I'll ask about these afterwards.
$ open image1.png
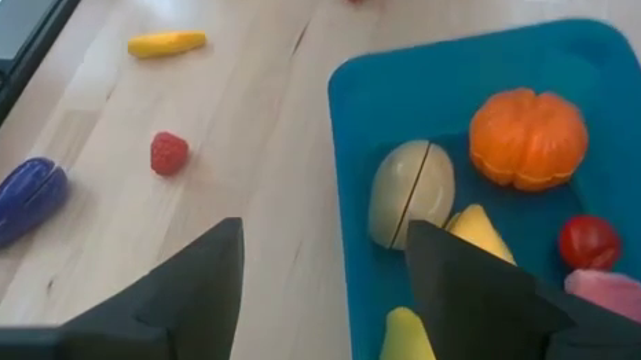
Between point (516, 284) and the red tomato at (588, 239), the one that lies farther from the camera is the red tomato at (588, 239).
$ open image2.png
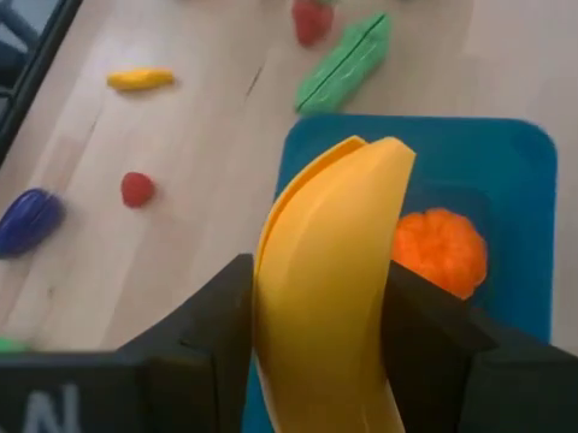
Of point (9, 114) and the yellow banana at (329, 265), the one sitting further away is point (9, 114).
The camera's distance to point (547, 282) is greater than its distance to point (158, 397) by 14.1 centimetres.
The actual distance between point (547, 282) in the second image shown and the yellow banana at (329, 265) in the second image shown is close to 14.5 centimetres.
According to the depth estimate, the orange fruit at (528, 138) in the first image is 21.4 centimetres from the camera.
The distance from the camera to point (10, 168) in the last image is 35.6 centimetres.
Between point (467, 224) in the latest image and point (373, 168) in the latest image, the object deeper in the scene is point (467, 224) in the latest image.
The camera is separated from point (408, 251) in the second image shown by 21.5 centimetres.
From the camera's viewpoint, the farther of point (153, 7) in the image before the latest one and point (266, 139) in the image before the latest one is point (153, 7) in the image before the latest one.
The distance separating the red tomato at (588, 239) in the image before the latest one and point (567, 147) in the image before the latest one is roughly 4.3 centimetres.
